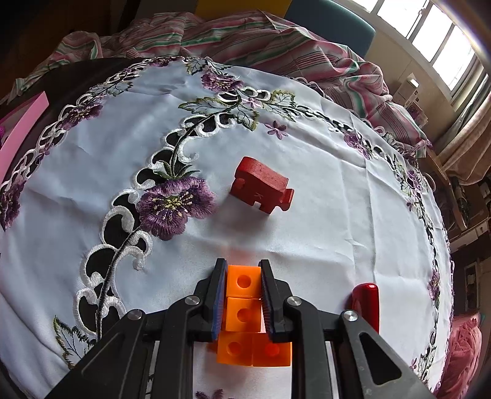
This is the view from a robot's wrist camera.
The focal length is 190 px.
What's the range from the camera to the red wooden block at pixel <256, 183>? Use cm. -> Estimated at 13.0 centimeters.
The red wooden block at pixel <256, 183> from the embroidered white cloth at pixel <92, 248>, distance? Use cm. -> Somewhere around 12.6 centimeters.
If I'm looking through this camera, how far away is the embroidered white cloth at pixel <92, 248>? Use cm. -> The depth is 10.0 centimeters.
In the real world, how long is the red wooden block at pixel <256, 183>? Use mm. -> I'd put the red wooden block at pixel <256, 183> at 45 millimeters.
